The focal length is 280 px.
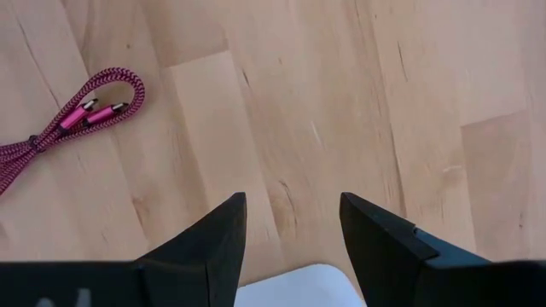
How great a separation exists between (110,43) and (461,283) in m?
0.206

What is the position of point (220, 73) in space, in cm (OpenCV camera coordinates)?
(-3.3, -5.3, 17.8)

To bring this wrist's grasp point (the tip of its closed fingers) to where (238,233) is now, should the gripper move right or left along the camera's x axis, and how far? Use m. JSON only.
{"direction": "left", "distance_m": 0.021}

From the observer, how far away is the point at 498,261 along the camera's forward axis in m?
0.207

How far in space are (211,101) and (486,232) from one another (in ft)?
0.719

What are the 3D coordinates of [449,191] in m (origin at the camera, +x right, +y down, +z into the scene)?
(0.127, 0.026, 0.195)

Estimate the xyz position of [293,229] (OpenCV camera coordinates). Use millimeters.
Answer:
(16, 53, 196)

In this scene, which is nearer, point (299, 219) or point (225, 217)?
point (225, 217)

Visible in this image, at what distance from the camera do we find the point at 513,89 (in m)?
0.186

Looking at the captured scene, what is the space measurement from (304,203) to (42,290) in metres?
0.167

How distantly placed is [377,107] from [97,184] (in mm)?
196

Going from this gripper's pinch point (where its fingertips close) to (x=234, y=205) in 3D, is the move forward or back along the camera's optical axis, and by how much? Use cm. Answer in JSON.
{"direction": "back", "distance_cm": 2.0}

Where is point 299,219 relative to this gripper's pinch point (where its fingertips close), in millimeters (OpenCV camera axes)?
(9, 27, 85)

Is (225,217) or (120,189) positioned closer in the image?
(225,217)

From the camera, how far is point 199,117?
18.1 centimetres

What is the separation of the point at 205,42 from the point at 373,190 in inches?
5.90

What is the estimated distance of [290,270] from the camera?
20.1 cm

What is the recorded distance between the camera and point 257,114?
182mm

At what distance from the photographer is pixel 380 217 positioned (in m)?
0.082

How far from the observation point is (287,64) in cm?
17.8

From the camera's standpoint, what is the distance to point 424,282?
58 mm

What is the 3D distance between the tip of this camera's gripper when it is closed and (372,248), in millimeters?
36

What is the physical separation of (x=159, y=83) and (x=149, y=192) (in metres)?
0.073

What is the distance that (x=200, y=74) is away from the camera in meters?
0.177
